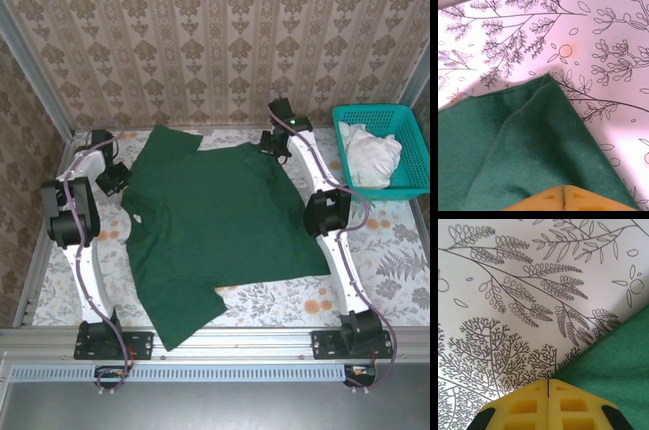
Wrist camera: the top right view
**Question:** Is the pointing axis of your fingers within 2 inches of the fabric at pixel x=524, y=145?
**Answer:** Yes.

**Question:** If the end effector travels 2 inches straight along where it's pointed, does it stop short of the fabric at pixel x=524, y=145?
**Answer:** No.

